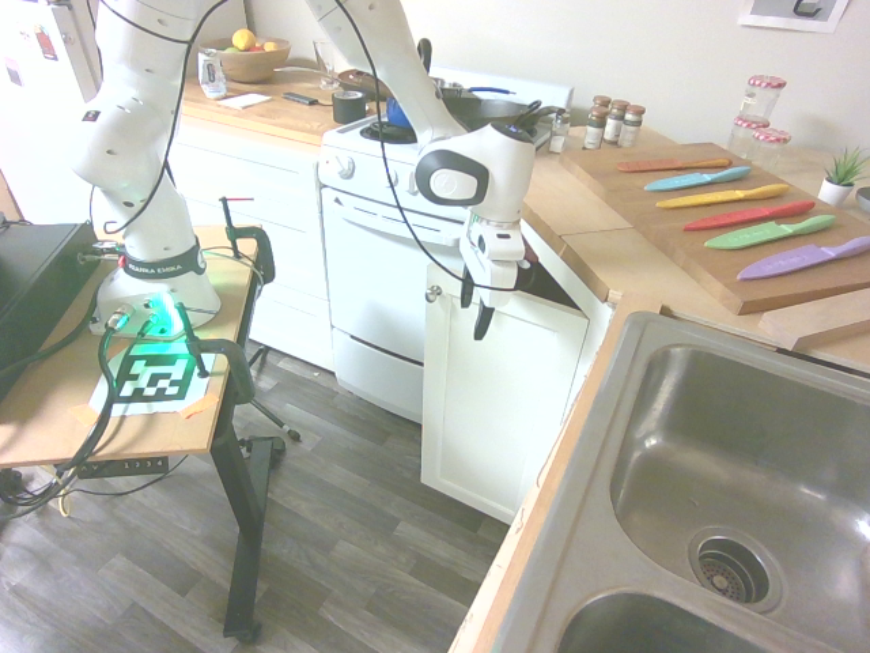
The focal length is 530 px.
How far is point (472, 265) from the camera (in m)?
0.922
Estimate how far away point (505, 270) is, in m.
0.822
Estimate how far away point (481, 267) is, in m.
0.873
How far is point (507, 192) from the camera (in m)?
0.798
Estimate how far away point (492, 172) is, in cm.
78.3
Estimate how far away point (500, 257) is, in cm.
81.3
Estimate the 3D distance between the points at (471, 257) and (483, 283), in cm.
8.4
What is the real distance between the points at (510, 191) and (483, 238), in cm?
8.1
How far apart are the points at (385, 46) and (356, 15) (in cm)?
5.1
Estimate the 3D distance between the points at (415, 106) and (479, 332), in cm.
38.6
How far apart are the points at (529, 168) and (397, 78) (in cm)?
23.8
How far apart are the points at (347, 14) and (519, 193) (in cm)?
33.4
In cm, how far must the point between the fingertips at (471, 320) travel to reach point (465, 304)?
4.1
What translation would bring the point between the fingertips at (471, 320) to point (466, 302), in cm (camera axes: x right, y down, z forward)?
-0.6, -3.4, 2.4
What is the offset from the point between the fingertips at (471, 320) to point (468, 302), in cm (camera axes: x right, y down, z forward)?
-0.3, -3.4, 2.5
